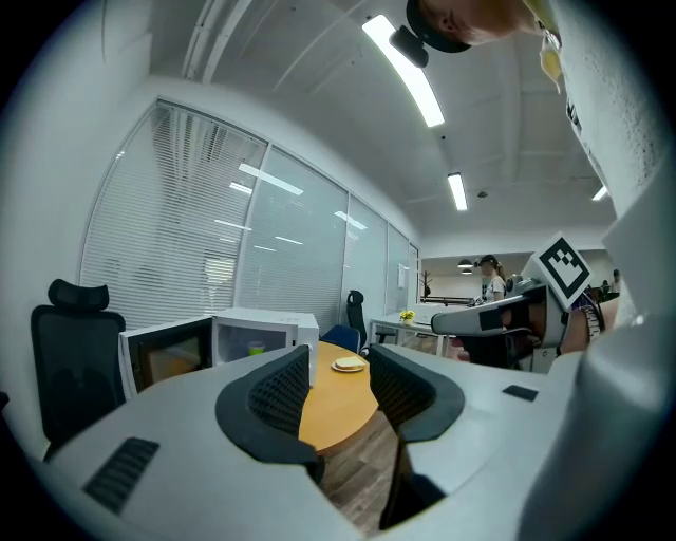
Along the camera's viewing axis, the point at (303, 334) is 0.6 m out.
The z-distance from the camera to the point at (456, 151) is 2.2 m.
Looking through the camera, the point at (423, 276) is about 4.5 m away.
Between the point at (251, 151) and the point at (229, 357), the one more in the foreground is the point at (229, 357).
